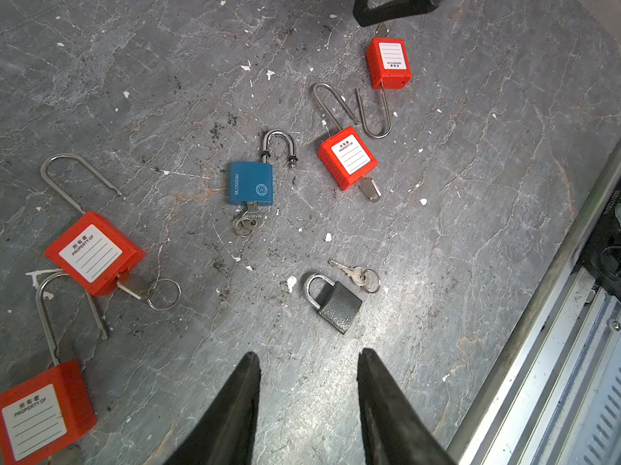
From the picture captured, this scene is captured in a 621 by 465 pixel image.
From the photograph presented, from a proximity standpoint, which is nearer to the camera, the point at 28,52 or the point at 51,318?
the point at 51,318

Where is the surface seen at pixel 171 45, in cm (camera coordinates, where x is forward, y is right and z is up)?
(24.5, -13.5, 17.0)

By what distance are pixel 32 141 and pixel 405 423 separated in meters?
0.306

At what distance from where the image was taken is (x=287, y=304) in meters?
0.227

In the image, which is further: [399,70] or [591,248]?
[591,248]

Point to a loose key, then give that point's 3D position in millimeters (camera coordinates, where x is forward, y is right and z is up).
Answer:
(357, 273), at (245, 43, -35)

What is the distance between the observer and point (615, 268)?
301mm

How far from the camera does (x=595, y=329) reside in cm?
29.0

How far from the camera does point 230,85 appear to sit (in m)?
0.251

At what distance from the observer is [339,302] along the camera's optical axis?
0.736 feet

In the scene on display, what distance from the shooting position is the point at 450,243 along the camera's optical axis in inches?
10.74

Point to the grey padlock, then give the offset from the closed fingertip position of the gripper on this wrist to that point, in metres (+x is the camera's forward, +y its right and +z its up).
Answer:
(338,308), offset (0.127, 0.025, -0.013)

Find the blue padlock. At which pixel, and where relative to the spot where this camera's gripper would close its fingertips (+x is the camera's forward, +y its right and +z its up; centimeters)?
[251, 183], offset (12.8, -5.0, 8.7)

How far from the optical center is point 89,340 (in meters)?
0.193

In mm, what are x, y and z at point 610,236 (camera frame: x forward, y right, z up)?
(306, 349, -4)

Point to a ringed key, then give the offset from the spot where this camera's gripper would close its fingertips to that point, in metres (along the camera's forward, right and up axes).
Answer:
[250, 217], offset (0.129, -0.051, 0.059)

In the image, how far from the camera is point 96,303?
0.198 m

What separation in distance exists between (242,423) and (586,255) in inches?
16.04

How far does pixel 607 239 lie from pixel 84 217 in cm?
52.1

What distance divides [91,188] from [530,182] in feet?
1.491

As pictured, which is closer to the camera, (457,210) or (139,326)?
(139,326)
